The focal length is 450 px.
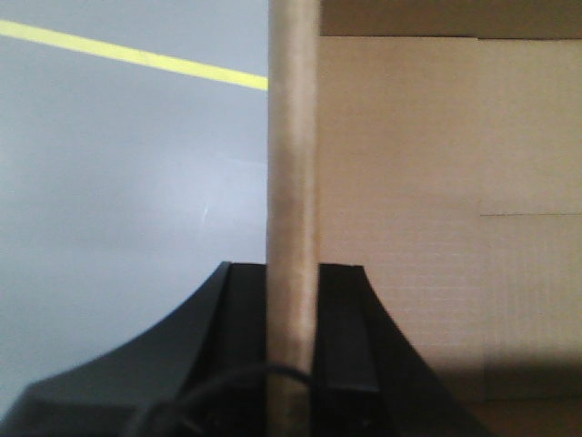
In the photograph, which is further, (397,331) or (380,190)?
(380,190)

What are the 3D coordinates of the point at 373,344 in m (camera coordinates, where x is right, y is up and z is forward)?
(0.017, -0.027, 0.082)

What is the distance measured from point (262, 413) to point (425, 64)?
0.295m

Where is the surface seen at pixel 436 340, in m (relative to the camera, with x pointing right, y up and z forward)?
(0.105, -0.097, 0.306)

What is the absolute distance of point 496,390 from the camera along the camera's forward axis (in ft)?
1.001

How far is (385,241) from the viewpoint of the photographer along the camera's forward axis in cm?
30.1

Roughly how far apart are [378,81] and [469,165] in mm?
85

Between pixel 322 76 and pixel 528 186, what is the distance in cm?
16.2

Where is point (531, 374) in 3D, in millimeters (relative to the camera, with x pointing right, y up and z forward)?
(167, -118, 301)

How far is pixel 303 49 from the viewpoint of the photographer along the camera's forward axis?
7.7cm

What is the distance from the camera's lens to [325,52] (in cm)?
32.3

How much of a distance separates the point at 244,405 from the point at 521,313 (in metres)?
0.286

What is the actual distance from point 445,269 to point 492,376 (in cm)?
8.0

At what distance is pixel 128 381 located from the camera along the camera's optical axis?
0.064 m

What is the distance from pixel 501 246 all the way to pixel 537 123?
9.2 centimetres

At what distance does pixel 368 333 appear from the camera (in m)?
0.085

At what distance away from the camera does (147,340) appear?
7.6 cm

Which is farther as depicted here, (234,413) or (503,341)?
(503,341)

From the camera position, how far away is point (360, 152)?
1.025 ft

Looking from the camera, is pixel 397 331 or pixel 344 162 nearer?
pixel 397 331

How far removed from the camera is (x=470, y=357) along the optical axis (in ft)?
1.000
